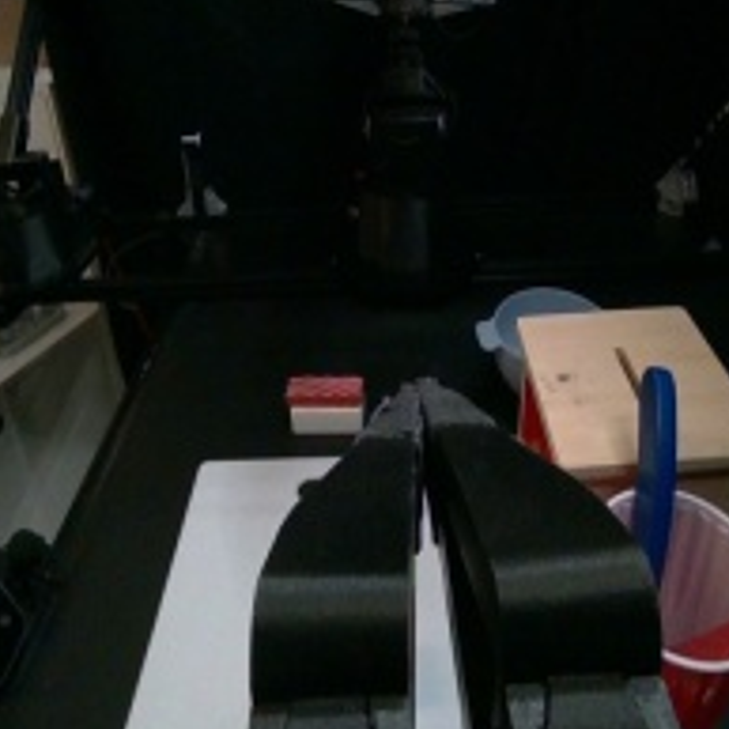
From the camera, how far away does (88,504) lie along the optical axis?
1.739ft

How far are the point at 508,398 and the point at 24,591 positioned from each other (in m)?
0.443

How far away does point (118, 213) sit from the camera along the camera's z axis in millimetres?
971

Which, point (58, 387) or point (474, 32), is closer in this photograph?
point (474, 32)

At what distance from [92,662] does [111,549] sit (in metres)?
0.083

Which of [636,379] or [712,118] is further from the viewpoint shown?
[712,118]

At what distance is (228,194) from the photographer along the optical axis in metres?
0.967

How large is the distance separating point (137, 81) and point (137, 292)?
0.291m

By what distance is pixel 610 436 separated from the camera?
0.403m

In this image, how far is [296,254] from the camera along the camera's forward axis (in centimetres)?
83.9

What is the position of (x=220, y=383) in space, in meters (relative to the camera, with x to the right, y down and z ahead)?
(-0.154, 0.015, 0.645)

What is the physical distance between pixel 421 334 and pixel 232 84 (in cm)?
44.2

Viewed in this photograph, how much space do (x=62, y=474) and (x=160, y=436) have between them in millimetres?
893

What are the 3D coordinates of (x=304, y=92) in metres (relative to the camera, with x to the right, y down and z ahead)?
(-0.091, -0.310, 0.894)

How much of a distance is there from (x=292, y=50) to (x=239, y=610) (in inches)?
25.36

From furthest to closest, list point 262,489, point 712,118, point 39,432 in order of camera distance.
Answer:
point 39,432
point 712,118
point 262,489

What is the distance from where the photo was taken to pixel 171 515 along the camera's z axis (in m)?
0.517

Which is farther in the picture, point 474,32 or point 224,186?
point 224,186

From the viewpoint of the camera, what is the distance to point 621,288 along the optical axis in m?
0.754

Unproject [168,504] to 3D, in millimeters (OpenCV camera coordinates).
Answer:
(-171, 91, 527)

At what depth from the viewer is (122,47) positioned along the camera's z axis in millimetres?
884

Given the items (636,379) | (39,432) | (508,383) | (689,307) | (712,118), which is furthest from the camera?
(39,432)

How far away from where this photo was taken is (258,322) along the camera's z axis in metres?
0.724
